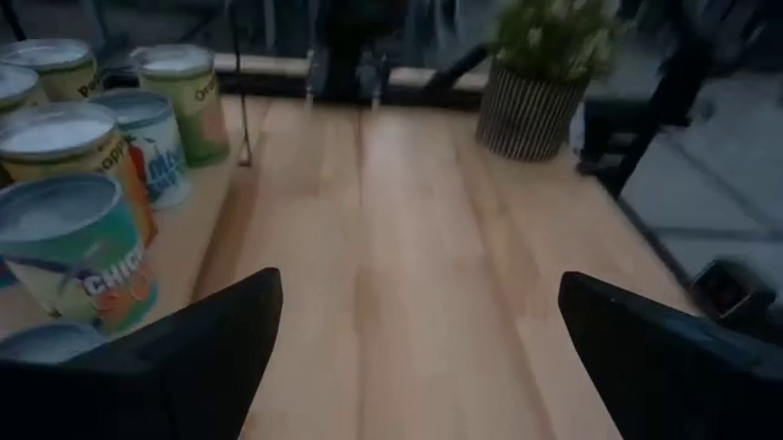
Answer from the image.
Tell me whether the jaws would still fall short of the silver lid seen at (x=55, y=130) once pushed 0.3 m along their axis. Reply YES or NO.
NO
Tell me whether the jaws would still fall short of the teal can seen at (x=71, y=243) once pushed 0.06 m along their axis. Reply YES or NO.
YES
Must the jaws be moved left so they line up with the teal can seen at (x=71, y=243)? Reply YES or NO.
YES
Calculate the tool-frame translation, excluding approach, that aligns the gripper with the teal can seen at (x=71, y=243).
You'd move 0.178 m left and 0.024 m down.
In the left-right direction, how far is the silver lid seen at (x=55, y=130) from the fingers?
Looks like 0.221 m left.
